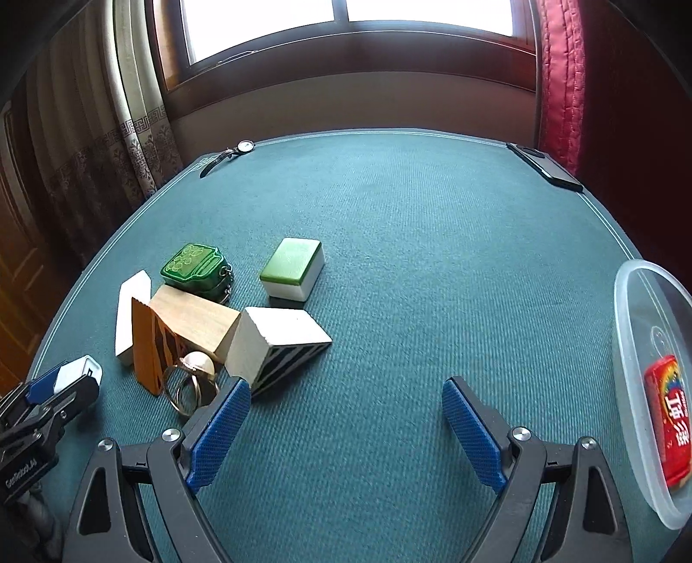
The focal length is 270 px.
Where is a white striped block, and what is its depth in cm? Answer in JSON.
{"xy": [277, 346], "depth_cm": 11.7}
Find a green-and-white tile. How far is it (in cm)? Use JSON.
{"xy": [294, 269], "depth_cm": 15.8}
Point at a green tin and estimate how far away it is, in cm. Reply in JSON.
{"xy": [197, 270], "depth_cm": 16.8}
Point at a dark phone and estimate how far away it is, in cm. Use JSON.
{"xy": [545, 166], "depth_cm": 29.0}
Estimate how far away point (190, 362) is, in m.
0.122
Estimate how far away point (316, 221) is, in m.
0.224
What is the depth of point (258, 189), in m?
0.286
